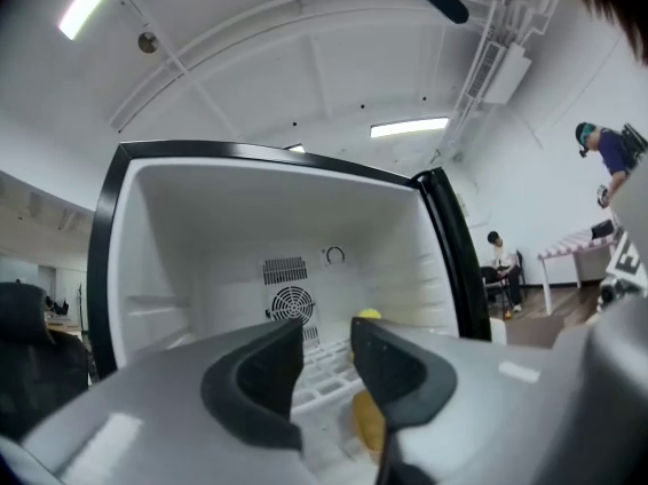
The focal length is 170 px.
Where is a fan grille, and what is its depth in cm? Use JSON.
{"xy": [289, 305], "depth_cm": 32.0}
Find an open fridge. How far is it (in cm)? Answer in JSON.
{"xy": [200, 241], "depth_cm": 25.1}
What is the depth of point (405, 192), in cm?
27.2
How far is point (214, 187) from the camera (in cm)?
15.6
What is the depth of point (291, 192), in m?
0.20
